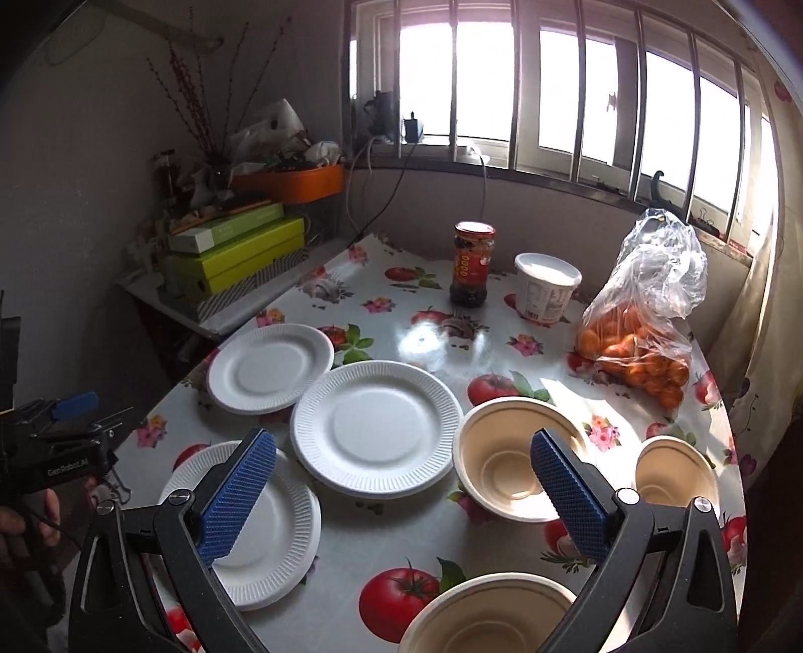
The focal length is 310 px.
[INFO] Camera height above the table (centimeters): 26.5
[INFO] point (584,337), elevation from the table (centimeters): 3.1
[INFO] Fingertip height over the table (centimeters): 15.8
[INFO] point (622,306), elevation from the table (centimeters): 8.9
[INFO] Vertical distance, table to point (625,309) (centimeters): 8.6
